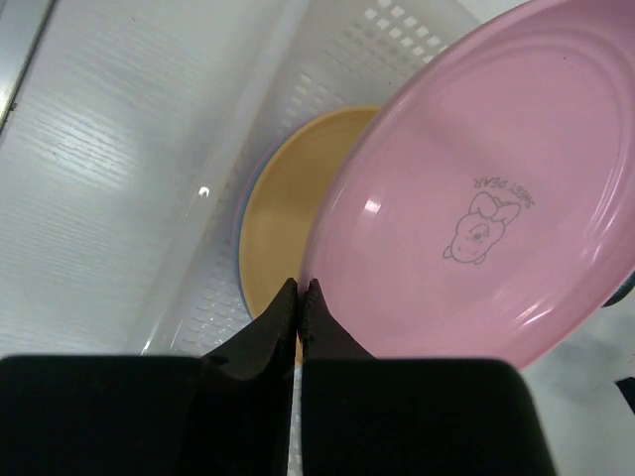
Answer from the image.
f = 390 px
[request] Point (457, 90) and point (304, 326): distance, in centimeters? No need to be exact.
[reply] Straight-line distance, point (457, 90) to point (304, 326): 10 centimeters.
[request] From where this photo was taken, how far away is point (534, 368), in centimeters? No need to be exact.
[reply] The z-distance from the camera to point (534, 368) is 50 centimeters.
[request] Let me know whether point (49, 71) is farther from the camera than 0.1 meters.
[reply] Yes.
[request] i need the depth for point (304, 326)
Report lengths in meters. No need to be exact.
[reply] Point (304, 326) sits 0.10 meters from the camera.
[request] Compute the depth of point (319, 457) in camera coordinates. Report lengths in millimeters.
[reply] Along the camera's viewing axis, point (319, 457) is 29 millimeters out.
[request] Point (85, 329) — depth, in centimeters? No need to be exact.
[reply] The distance between the lens and point (85, 329) is 28 centimeters.
